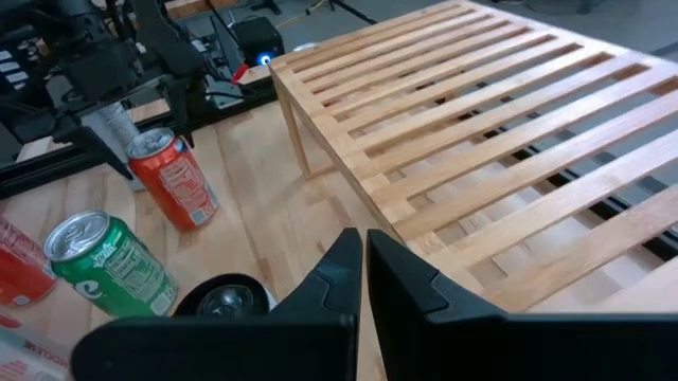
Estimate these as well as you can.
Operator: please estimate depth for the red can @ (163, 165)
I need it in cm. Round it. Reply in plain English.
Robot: Measured from the camera, the red can @ (163, 165) is 38 cm away.
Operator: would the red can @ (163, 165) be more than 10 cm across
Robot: No.
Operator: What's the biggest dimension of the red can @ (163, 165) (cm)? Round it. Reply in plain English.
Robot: The length of the red can @ (163, 165) is about 13 cm.
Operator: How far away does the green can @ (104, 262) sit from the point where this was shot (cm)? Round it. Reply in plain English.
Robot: The green can @ (104, 262) has a depth from the camera of 29 cm.
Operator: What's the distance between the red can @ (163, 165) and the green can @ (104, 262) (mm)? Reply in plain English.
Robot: Measured point to point, the red can @ (163, 165) and the green can @ (104, 262) are 128 mm apart.
